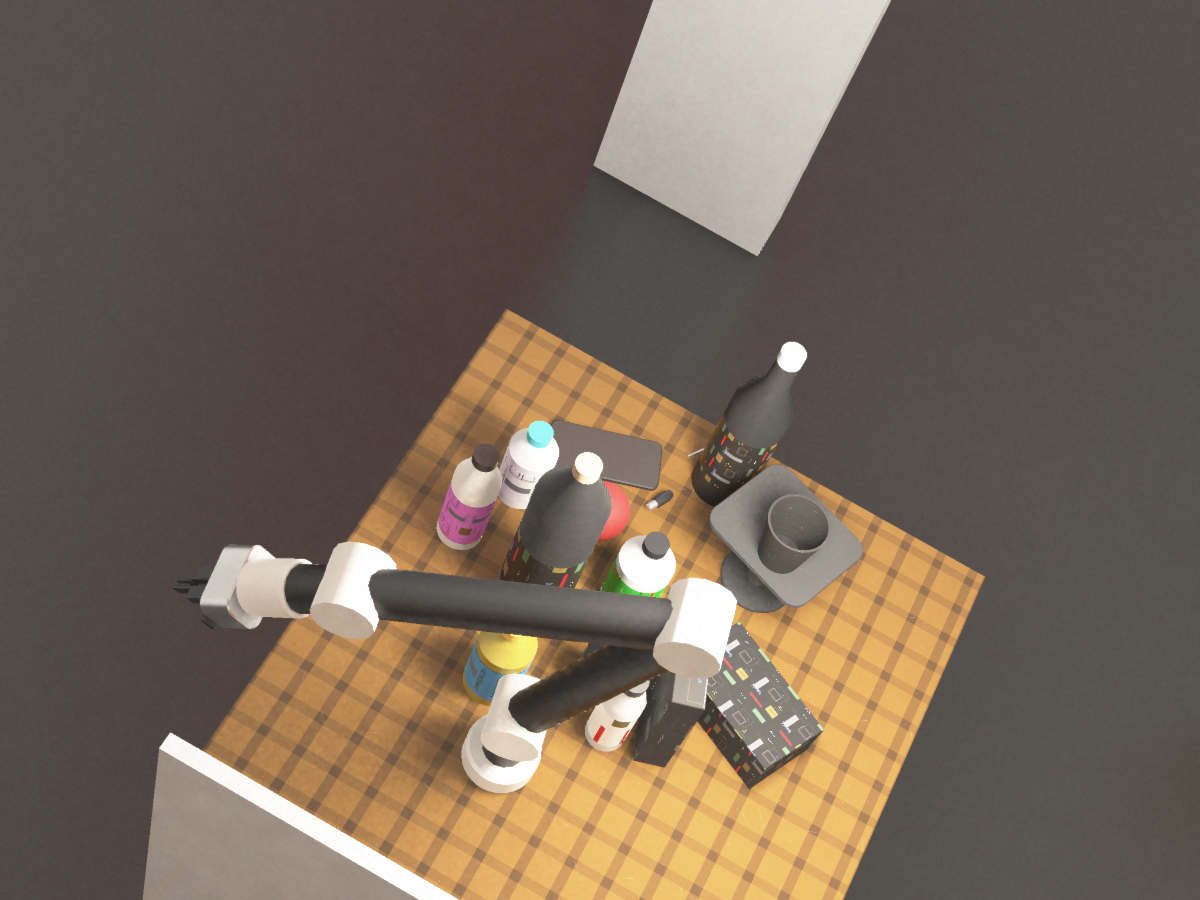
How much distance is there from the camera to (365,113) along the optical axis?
381.0 cm

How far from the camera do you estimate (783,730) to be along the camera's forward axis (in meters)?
2.248

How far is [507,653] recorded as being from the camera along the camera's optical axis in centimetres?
215.3

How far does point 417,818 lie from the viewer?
7.089 feet

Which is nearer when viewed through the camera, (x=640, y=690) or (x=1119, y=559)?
(x=640, y=690)

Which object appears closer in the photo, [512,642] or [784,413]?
[512,642]

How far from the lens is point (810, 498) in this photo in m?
2.257

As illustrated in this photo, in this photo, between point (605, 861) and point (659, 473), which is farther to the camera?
point (659, 473)

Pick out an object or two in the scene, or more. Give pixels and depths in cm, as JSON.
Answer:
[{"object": "plug", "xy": [659, 500], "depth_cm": 242.7}]

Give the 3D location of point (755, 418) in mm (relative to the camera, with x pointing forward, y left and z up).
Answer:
(2295, -182, 37)

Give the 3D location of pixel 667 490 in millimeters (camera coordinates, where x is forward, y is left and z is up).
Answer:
(2441, -84, -50)

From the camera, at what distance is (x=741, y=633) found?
90.56 inches

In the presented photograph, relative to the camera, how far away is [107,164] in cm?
360.9

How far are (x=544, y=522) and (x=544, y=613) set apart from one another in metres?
0.267

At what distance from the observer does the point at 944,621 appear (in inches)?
96.47

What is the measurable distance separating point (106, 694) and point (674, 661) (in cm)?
151.5

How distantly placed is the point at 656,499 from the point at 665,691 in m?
0.336

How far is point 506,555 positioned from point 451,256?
4.682 feet
